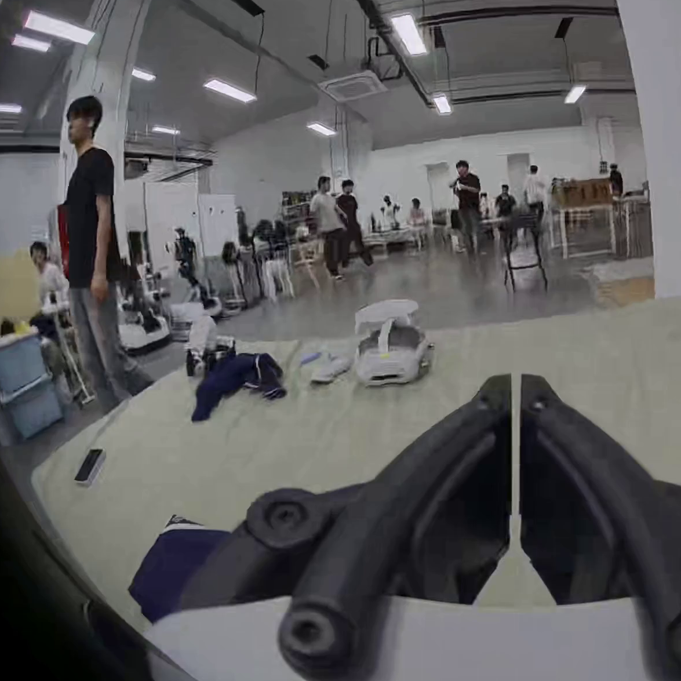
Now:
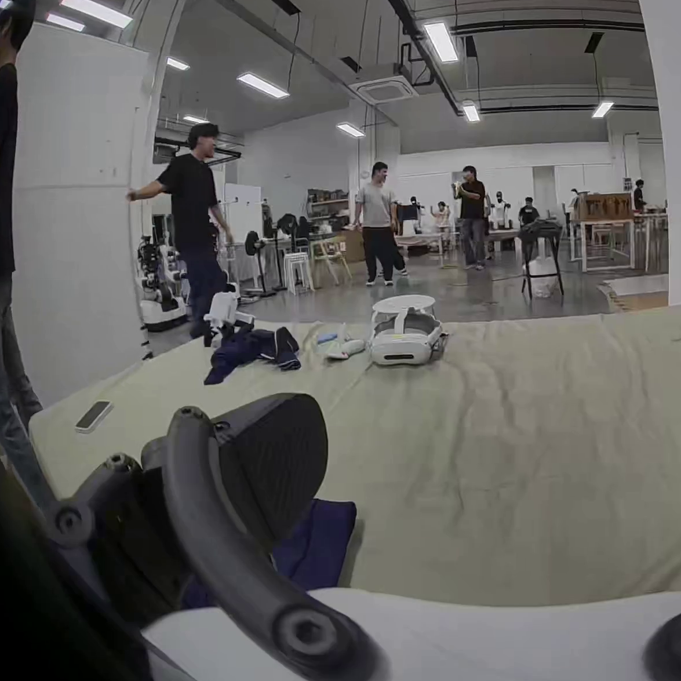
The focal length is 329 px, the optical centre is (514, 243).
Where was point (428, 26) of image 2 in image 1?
[394, 20]
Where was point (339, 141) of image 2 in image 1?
[310, 141]
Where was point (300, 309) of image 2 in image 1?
[282, 319]
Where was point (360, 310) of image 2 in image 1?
[344, 314]
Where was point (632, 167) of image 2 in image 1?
[607, 150]
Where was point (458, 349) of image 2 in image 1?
[445, 361]
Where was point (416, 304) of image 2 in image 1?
[399, 312]
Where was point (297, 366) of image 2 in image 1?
[283, 393]
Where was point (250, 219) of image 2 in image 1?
[226, 229]
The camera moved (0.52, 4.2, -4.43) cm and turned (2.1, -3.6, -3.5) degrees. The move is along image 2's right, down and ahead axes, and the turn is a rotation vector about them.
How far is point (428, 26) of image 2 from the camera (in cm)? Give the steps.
In image 1: (394, 20)
Lens distortion: too large to triangulate
Depth by eye ≈ 364.9 cm
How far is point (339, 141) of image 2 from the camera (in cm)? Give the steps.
In image 1: (310, 141)
Lens distortion: too large to triangulate
Depth by eye ≈ 737.9 cm
